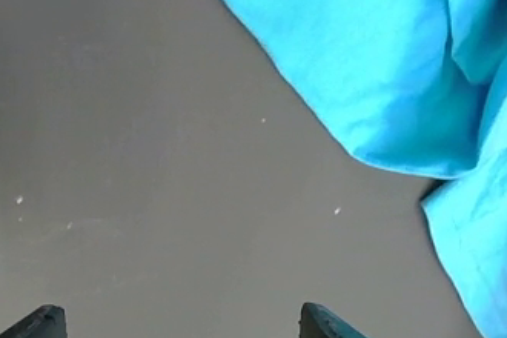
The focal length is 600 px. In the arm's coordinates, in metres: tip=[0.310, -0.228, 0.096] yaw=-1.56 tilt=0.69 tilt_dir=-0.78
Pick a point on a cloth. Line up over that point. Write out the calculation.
Cloth: at (464, 22)
Where the gripper would land: (68, 218)
Gap right in the image ≈ 0.173 m
Gap up in the image ≈ 0.061 m
Image right, in the arm's axes = (cos(yaw), sin(yaw)) = (cos(-1.56), sin(-1.56)) = (0.011, -1.000)
Image up, in the arm's axes = (-sin(yaw), cos(yaw)) = (1.000, 0.011)
Move = gap right × image right + gap up × image up = 0.173 × (0.011, -1.000) + 0.061 × (1.000, 0.011) = (0.063, -0.172) m
Goal = tip + move = (0.310, -0.228) + (0.063, -0.172) = (0.373, -0.400) m
Length of the move = √(0.063² + (-0.172)²) = 0.183 m
Lined up already (within 0.02 m)? 0.183 ≥ 0.02, so no
